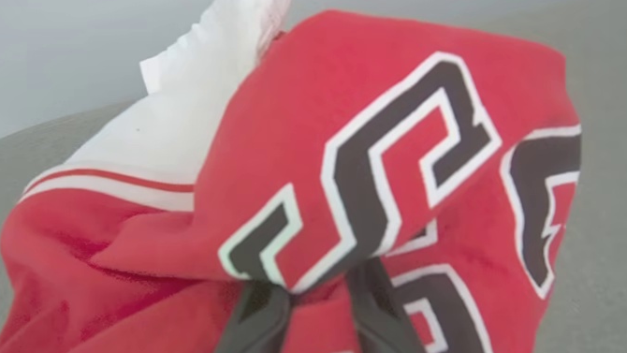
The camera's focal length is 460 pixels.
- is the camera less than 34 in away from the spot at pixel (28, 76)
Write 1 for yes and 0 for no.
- 1
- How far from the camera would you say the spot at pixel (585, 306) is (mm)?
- approx. 313 mm
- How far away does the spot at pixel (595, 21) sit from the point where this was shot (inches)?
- approx. 16.5 in
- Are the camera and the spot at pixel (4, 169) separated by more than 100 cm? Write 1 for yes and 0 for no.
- 0
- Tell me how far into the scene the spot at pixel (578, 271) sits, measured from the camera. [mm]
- approx. 322 mm
